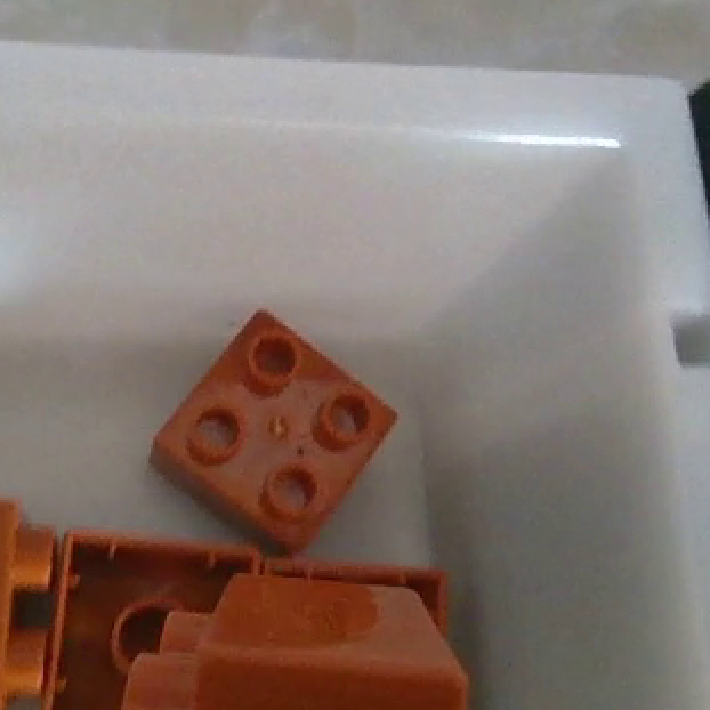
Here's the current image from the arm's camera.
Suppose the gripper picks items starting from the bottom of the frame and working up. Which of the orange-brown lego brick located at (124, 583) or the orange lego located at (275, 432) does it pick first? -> The orange-brown lego brick
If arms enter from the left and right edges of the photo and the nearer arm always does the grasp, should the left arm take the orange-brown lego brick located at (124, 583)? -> Yes
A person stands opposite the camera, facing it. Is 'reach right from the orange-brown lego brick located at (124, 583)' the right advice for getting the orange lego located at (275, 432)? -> No
